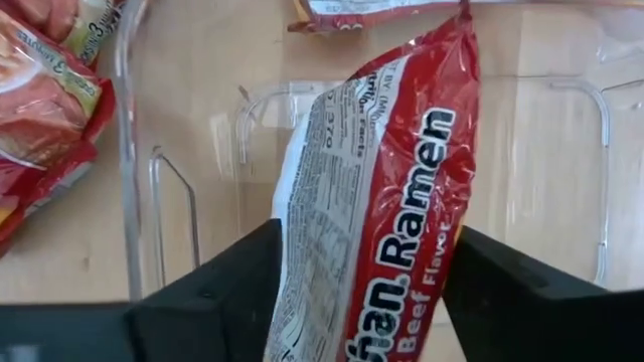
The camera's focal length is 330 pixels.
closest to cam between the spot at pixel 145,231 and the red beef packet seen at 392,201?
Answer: The red beef packet seen at 392,201
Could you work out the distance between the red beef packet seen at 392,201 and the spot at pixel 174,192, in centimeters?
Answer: 13.0 centimeters
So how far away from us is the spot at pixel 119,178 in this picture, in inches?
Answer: 6.4 inches
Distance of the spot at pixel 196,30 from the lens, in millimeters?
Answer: 163 millimeters
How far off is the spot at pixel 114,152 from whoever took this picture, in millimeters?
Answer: 162 millimeters
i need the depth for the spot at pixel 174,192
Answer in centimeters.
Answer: 16.8 centimeters
